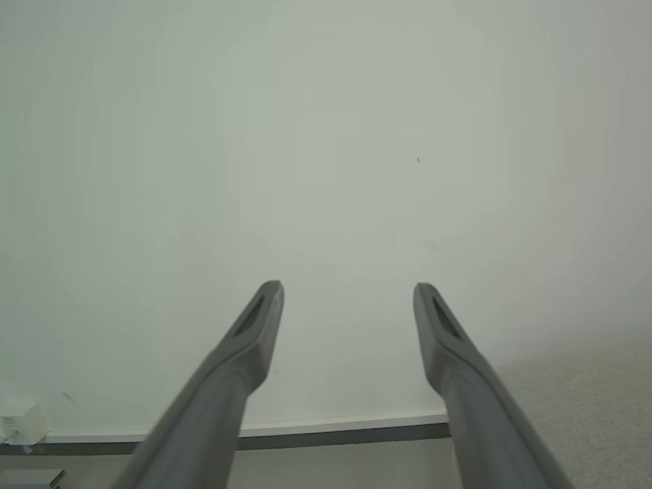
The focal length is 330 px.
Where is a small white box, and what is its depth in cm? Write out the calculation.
Position in the image: (22, 425)
Endpoints: (19, 400), (27, 445)
Apparent size = sqrt((27 - 19)^2 + (445 - 400)^2) = 46 px
True size ≈ 11.2 cm
Depth = focal length * true size / apparent size = 330 * 11.2 / 46 = 80.3 cm
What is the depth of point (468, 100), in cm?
53.6
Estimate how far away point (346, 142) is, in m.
0.572
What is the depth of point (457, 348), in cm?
8.1
